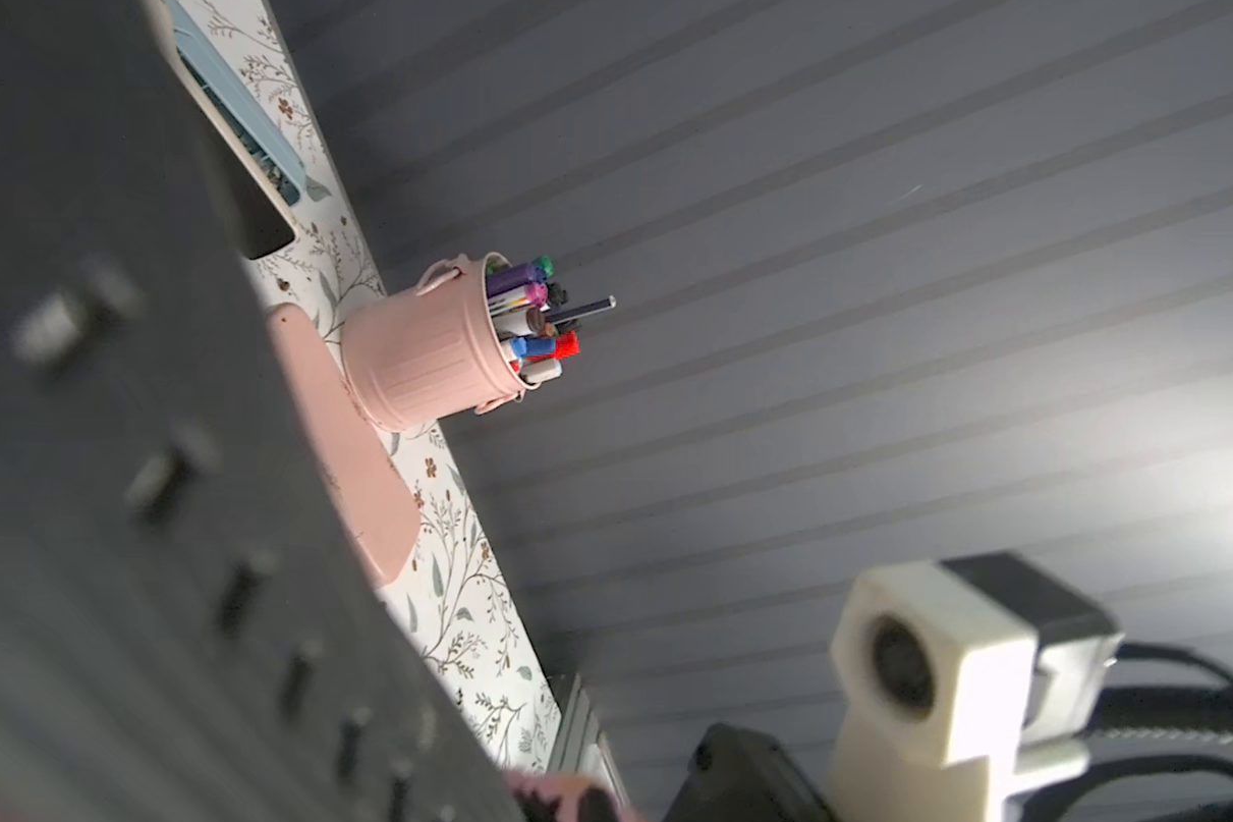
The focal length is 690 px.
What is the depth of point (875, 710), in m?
0.163
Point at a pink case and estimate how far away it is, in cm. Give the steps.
Position in the image: (362, 481)
Edge pixels: (283, 305), (404, 566)
Size in the image = sqrt((404 - 283)**2 + (566 - 305)**2) = 288 px
Real size ~ 16.4 cm
Depth = focal length * real size / size in the image = 690 * 16.4 / 288 = 39.3 cm
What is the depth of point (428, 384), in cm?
46.6
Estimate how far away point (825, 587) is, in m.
0.629
